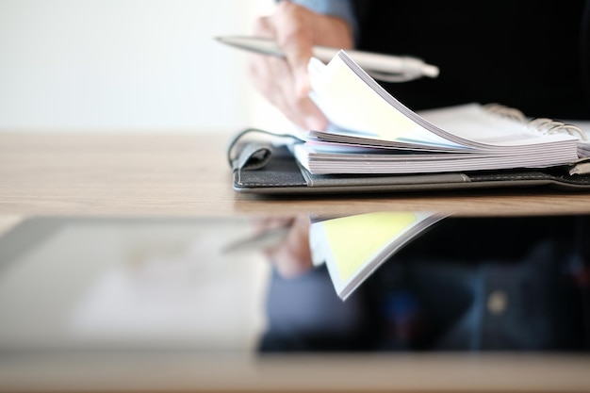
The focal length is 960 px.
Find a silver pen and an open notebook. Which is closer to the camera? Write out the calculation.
Silver pen: at (362, 58), depth ≈ 63.2 cm
Open notebook: at (420, 133), depth ≈ 49.7 cm
Compare the depths: 49.7 < 63.2
Closer: open notebook
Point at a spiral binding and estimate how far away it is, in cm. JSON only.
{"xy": [536, 122], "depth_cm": 53.8}
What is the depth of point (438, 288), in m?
0.403
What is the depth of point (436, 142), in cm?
50.1
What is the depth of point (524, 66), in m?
0.819
